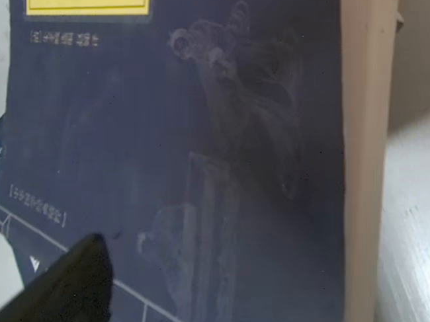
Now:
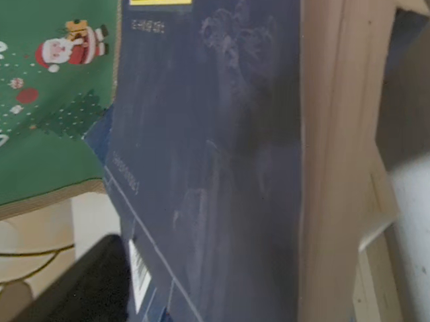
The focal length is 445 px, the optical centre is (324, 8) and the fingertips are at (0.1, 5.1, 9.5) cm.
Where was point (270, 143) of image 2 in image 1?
[291, 147]
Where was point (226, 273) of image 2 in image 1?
[234, 281]
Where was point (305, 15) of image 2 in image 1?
[345, 28]
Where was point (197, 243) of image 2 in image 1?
[183, 259]
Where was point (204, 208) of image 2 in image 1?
[191, 223]
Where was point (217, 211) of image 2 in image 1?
[214, 223]
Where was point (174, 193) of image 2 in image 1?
[137, 214]
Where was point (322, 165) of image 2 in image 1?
[355, 156]
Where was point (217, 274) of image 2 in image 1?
[220, 284]
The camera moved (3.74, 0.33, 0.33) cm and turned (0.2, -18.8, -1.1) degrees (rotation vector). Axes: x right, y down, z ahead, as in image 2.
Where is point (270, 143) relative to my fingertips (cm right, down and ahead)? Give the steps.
Match in image 1: (291, 147)
Lens distortion: small
With the camera's turn undone = (291, 147) rotated by (-0.2, 18.8, 1.1) degrees = (437, 154)
Shift in x = 437 − 270 = 167 px
Pixels from centre = 437 − 324 = 113 px
Depth = (focal length × move right − pixels from centre × move ahead) / shift = (445 × 3.74 − 113 × 0.33) / 167 = (1664.3 − 37.29) / 167 = 1627.01 / 167 = 9.7 cm
Right of the camera ≈ -1.2 cm
Down from the camera ≈ 2.7 cm
Offset = (right, down, depth) − fingertips = (-1.2, 2.7, 9.7) − (0.1, 5.1, 9.5) = (-1.3, -2.4, 0.2) cm
Between the fingers? no
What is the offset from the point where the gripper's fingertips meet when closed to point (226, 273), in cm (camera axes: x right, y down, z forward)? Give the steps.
Match in image 1: (234, 281)
Lens distortion: small
With the camera's turn undone = (234, 281) rotated by (-0.2, 18.8, 1.1) degrees = (376, 279)
Shift in x = 376 − 226 = 150 px
Pixels from centre = 376 − 324 = 52 px
Depth = (focal length × move right − pixels from centre × move ahead) / shift = (445 × 3.74 − 52 × 0.33) / 150 = (1664.3 − 17.16) / 150 = 1647.14 / 150 = 11.0 cm
Right of the camera ≈ -2.4 cm
Down from the camera ≈ 6.2 cm
Offset = (right, down, depth) − fingertips = (-2.4, 6.2, 11.0) − (0.1, 5.1, 9.5) = (-2.5, 1.1, 1.5) cm
Between the fingers? maybe
